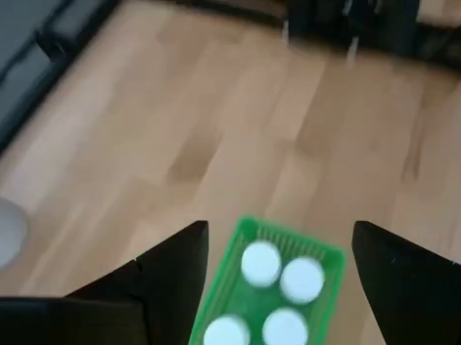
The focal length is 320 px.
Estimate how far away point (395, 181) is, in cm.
39.6
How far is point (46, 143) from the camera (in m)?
0.458
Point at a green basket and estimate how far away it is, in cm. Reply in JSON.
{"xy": [246, 301], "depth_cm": 34.9}
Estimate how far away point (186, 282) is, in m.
0.082
